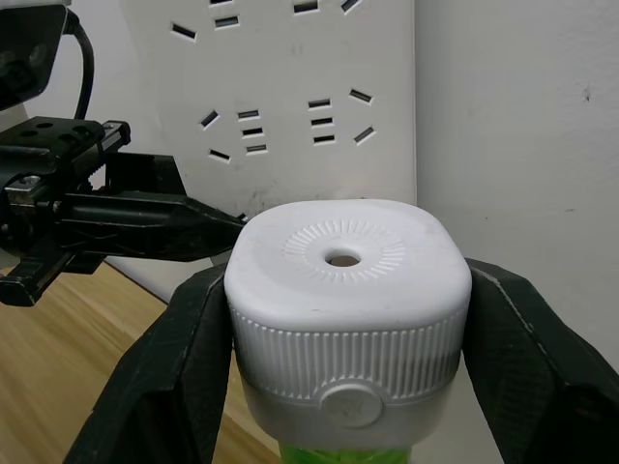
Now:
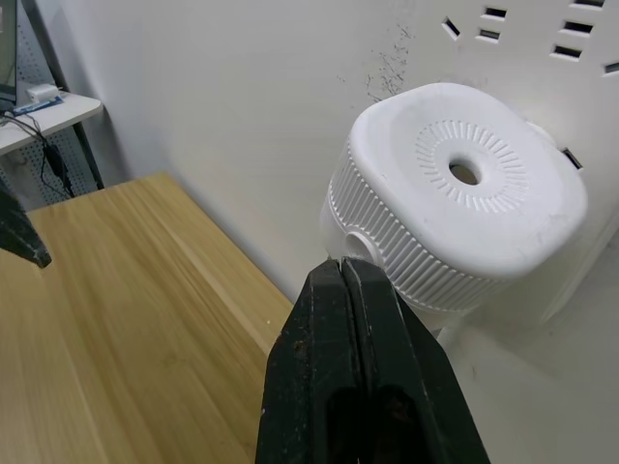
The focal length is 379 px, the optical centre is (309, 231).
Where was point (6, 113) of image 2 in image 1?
out of view
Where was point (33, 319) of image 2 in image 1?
out of view
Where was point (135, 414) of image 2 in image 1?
out of view
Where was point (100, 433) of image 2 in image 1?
out of view
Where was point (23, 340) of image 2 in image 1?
out of view
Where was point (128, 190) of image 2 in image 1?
hidden
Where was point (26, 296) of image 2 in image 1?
out of view
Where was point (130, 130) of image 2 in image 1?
hidden
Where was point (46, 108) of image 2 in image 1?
out of view
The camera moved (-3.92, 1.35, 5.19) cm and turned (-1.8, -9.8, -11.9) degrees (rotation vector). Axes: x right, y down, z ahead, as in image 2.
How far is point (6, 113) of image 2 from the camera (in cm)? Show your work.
Same point in image 1: out of view, so can't triangulate
Estimated depth ≈ 79.9 cm
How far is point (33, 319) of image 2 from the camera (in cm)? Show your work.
Same point in image 1: out of view, so can't triangulate
Estimated depth ≈ 35.7 cm
